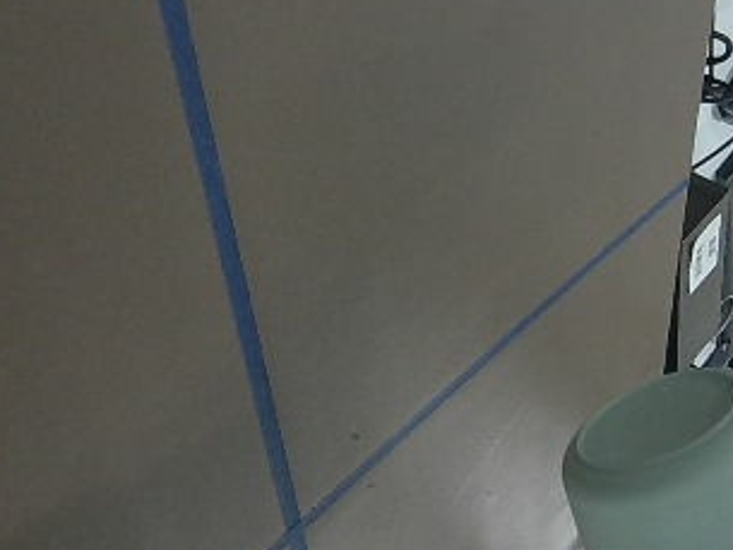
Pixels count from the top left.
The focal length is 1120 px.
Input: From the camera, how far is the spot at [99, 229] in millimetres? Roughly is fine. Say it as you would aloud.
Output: four hundred thirty-four millimetres
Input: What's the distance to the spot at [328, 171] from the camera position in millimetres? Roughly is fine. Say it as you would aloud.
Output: five hundred fourteen millimetres
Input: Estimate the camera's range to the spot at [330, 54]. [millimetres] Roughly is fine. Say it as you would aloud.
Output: four hundred seventy-four millimetres
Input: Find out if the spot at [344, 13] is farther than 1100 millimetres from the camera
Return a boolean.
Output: false
